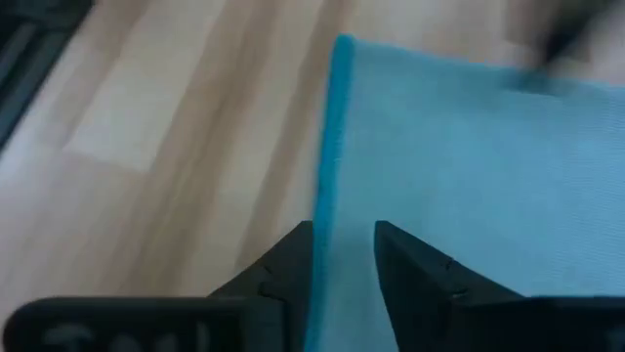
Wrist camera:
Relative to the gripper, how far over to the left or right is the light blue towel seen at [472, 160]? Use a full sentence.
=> Lining my fingers up with the light blue towel seen at [472, 160] takes a sideways move of 56 millimetres right.
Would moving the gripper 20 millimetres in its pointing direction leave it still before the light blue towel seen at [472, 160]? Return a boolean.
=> true
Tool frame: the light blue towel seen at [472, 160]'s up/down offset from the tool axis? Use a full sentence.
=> To line the gripper up with the light blue towel seen at [472, 160] in its own frame, it must move 16 millimetres up.
